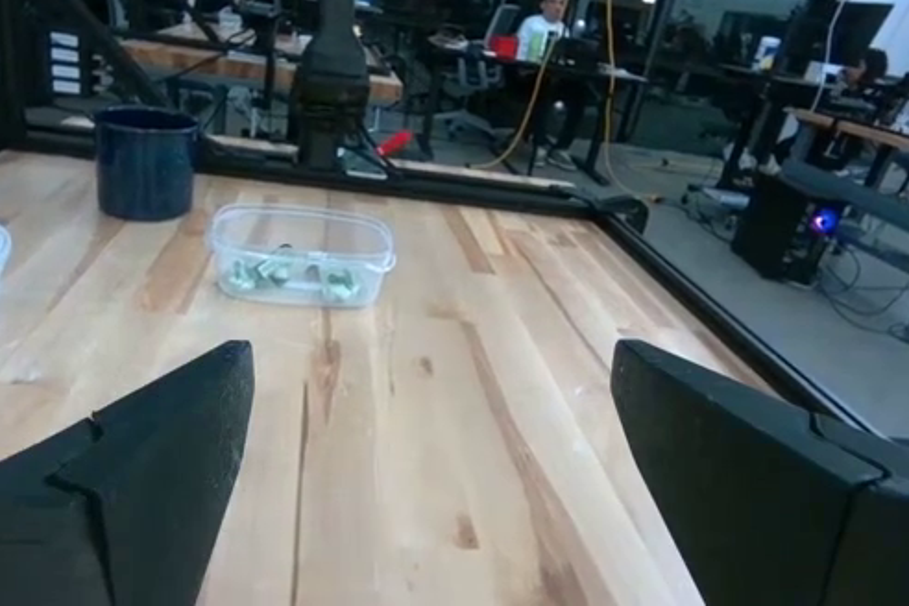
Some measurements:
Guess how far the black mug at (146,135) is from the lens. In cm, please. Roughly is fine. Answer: Approximately 53 cm.
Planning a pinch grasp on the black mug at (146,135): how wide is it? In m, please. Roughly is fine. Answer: I'd estimate 0.09 m.
